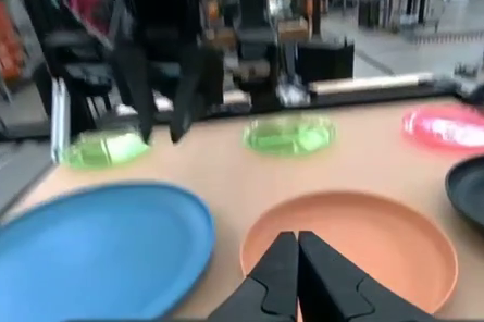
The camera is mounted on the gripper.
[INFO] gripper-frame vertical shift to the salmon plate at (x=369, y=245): down: 11.2 centimeters
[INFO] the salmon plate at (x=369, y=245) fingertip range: 26.2 centimeters
